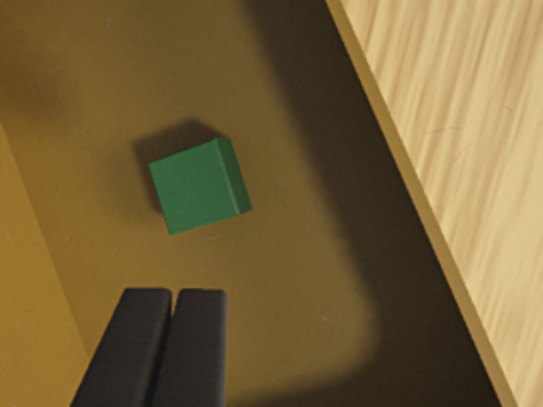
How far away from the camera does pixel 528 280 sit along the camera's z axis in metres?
0.19

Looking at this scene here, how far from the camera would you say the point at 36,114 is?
22.7cm

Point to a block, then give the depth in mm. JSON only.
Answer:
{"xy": [199, 185], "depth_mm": 190}

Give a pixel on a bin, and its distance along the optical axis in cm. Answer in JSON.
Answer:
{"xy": [133, 41], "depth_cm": 21.1}

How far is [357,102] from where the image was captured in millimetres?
191

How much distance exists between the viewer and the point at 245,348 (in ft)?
0.70

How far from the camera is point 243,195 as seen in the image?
0.652 feet

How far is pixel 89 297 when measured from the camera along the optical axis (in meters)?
0.23

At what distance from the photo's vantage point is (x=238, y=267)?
210 millimetres
